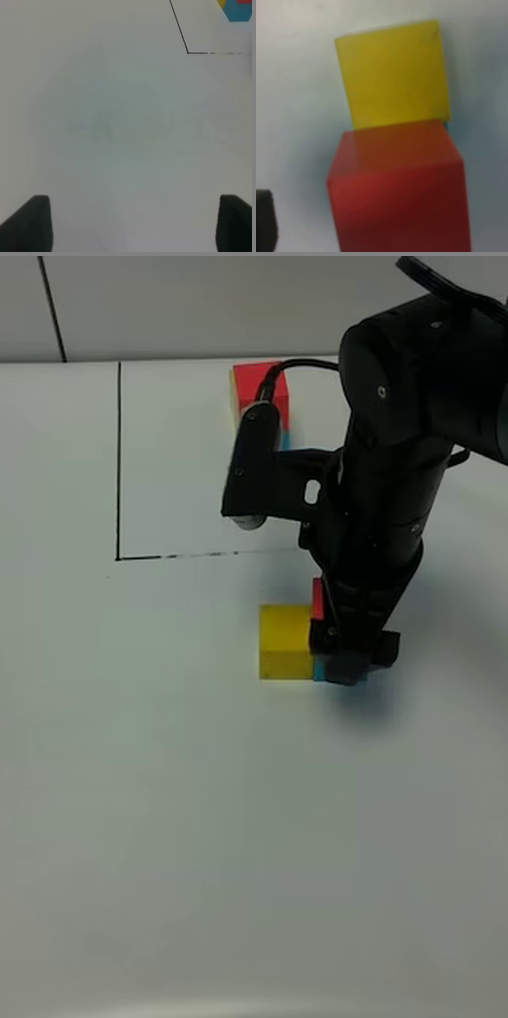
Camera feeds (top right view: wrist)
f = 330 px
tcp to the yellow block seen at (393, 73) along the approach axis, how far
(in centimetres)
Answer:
3.1 cm
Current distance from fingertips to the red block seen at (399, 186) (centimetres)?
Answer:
2.2 cm
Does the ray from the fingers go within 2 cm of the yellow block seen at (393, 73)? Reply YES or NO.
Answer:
NO
